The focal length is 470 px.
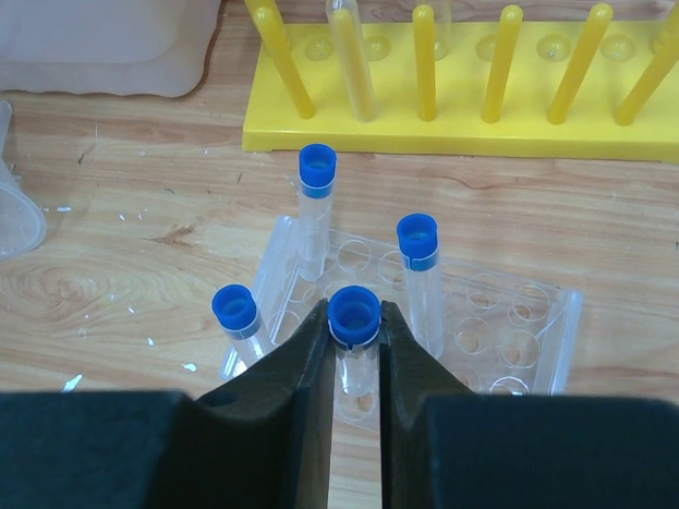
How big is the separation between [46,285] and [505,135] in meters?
0.26

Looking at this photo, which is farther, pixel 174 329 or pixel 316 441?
pixel 174 329

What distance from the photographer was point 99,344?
0.25 metres

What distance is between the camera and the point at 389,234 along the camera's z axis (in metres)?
0.24

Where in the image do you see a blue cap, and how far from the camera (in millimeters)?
[354, 314], 115 millimeters

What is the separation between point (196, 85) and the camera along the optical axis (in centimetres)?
29.0

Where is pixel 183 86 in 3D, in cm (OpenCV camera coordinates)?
(-8.9, -9.6, 27.6)

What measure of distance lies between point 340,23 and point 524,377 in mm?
167

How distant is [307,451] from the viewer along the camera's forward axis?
8.1 centimetres

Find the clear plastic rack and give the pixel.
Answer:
[510,324]

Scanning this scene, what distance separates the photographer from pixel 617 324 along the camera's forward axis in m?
0.20

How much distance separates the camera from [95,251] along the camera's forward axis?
268mm

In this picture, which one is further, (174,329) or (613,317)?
(174,329)

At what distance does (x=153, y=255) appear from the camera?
260mm

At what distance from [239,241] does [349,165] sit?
71mm

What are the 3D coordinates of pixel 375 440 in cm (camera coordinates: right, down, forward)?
(1.6, 8.3, 20.8)

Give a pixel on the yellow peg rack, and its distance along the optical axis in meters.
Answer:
(467,131), 0.231 meters

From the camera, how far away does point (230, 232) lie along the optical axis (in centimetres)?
25.5

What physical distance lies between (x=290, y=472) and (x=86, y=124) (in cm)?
29.4

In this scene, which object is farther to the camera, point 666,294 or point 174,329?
point 174,329
